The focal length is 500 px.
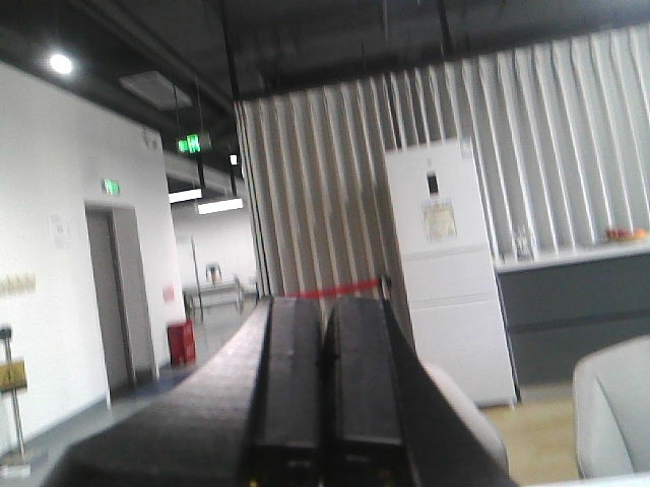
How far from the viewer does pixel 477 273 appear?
310.7 centimetres

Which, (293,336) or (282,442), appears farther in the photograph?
(293,336)

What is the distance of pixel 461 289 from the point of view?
3.124 m

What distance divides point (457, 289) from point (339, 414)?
3.187 m

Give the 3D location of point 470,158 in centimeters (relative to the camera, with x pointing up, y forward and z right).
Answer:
(38.8, 310.8, 90.2)

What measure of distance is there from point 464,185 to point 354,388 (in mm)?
3162

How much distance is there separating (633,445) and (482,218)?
7.165ft

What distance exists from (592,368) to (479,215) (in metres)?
2.102

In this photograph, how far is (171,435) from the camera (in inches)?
2.65

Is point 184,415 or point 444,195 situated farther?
point 444,195

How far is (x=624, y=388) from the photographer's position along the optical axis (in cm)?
103.6

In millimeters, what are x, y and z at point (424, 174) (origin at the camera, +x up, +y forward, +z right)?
(298, 3151, 621)

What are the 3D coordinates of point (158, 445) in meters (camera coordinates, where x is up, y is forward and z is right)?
(-0.029, 0.066, -0.022)

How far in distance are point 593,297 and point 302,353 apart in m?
3.531

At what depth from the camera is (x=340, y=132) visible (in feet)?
12.770

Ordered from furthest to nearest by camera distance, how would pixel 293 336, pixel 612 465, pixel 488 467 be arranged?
pixel 612 465 > pixel 293 336 > pixel 488 467

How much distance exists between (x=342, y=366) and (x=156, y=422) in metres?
0.032

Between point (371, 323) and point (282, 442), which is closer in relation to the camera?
point (282, 442)

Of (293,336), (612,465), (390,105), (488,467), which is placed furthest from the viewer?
(390,105)

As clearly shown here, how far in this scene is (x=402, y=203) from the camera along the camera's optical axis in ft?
10.416

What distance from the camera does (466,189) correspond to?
3.112m

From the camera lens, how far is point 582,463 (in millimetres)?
937

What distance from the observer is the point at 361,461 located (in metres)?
0.071
